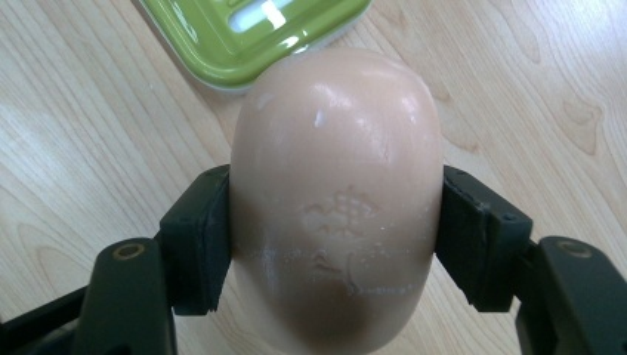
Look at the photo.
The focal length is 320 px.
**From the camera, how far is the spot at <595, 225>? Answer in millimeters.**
196 mm

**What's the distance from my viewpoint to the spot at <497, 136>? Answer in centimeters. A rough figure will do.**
18 cm

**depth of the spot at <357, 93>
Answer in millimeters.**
73 mm

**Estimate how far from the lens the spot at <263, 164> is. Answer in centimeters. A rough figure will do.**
8 cm

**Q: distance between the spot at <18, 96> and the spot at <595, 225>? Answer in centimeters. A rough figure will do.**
33 cm

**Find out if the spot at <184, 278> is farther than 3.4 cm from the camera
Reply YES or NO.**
YES

